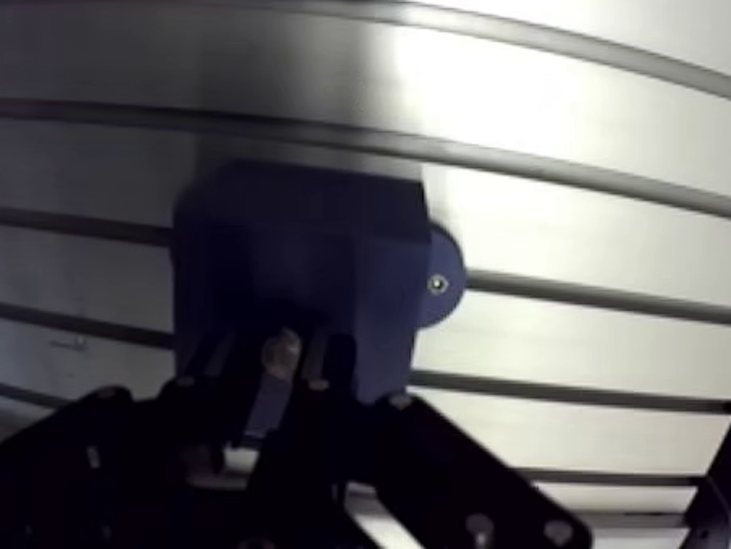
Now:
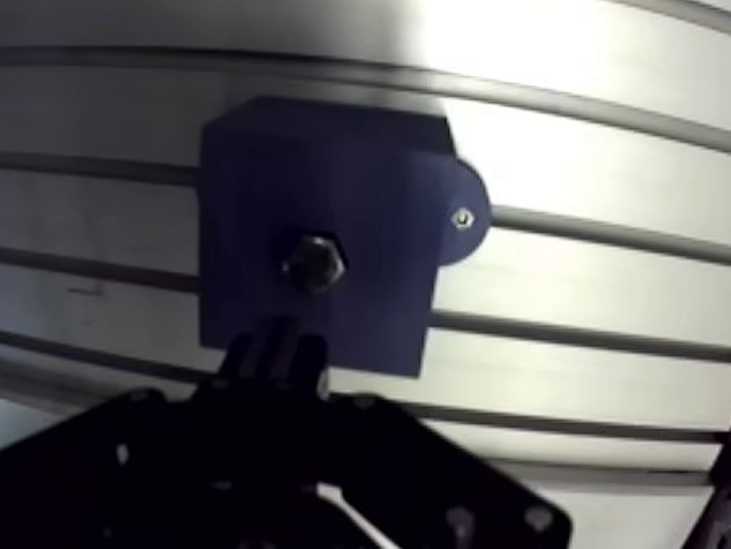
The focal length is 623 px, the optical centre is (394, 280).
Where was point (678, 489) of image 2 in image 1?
[654, 531]
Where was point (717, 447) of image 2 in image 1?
[692, 490]
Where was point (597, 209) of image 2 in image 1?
[577, 273]
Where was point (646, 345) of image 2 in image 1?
[623, 399]
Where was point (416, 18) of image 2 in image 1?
[395, 82]
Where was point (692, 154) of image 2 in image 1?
[675, 216]
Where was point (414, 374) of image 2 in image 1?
hidden
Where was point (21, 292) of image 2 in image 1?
[2, 343]
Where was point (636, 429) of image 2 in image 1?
[612, 476]
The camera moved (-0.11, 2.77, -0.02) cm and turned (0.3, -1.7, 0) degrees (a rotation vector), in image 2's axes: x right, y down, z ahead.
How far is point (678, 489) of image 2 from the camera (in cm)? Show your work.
Same point in image 1: (654, 531)
Lens distortion: too large to triangulate
Estimated depth ≈ 29.4 cm
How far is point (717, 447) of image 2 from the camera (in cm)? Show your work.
Same point in image 1: (692, 490)
Lens distortion: too large to triangulate
Estimated depth ≈ 29.5 cm
